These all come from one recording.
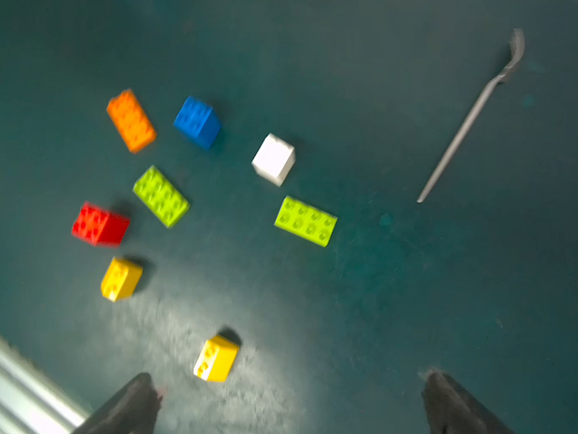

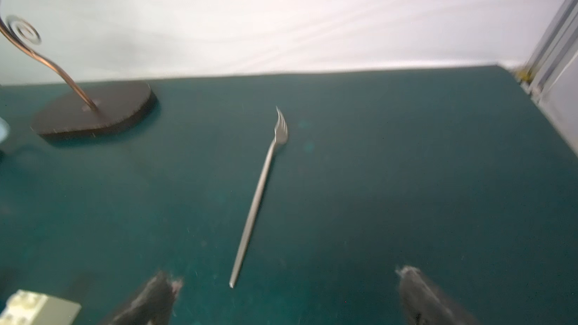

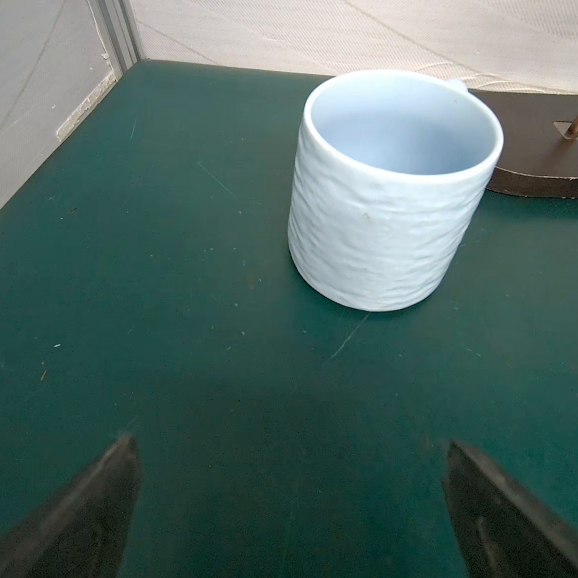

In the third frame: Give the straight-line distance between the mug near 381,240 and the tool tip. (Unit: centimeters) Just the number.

9.1

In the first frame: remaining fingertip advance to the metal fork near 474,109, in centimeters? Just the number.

30.6

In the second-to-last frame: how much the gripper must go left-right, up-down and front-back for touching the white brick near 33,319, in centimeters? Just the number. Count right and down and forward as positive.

[-21.7, 12.6, 6.0]

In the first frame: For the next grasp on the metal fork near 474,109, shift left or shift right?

right

